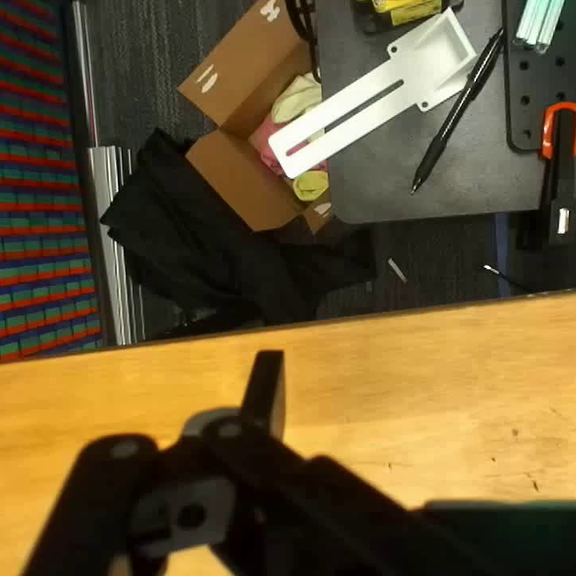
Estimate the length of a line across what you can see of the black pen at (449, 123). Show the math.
True span ≈ 13.6 cm
Opposite edges: (410, 192), (502, 34)
Span in pixels = √((502 − 410)² + (192 − 34)²) = 183 px
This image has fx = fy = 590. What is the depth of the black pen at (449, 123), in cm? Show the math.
Depth = focal length × true span / span in pixels = 590 × 13.6 / 183 = 43.8 cm
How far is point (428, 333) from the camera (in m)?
0.37
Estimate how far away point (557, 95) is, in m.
0.45
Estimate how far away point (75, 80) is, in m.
1.33
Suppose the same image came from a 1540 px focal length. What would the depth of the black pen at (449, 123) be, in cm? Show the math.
Depth = focal length × true span / span in pixels = 1540 × 13.6 / 183 = 114.4 cm
